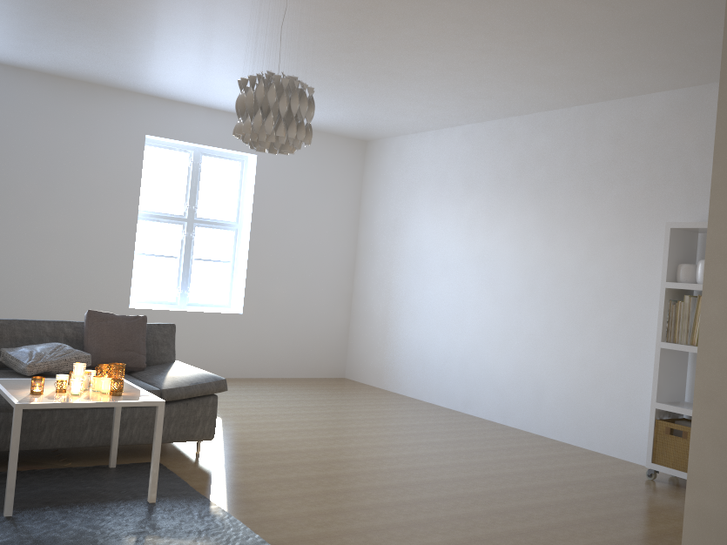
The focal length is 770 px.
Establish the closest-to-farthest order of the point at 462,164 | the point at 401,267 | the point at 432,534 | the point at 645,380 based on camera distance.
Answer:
1. the point at 432,534
2. the point at 645,380
3. the point at 462,164
4. the point at 401,267

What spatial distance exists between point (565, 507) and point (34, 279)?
5.19 metres

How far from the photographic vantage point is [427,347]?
7827mm

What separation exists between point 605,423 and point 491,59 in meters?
2.89

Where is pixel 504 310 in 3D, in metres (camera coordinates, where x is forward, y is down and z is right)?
(6.95, 0.34, 1.28)

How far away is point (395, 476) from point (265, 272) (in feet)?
13.5

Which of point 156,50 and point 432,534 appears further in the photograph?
point 156,50

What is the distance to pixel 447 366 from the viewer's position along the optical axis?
24.8 feet

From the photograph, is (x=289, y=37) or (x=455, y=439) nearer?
(x=289, y=37)

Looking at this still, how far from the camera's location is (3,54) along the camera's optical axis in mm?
6569

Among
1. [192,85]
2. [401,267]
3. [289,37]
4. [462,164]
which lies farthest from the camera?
[401,267]

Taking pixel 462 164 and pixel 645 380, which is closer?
pixel 645 380

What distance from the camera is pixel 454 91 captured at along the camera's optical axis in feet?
20.8

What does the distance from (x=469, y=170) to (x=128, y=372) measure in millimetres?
3821

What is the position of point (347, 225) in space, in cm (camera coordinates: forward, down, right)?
(900, -55, -18)

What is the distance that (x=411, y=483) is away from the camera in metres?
4.60

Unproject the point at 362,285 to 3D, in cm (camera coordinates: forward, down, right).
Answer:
(892, 15, -1)

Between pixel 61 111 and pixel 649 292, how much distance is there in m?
5.41

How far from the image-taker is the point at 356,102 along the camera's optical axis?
7.07m

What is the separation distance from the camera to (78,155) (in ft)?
24.1

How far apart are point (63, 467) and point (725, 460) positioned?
13.2 feet

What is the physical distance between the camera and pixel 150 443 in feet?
15.3

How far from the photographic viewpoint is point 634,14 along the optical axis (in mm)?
4223
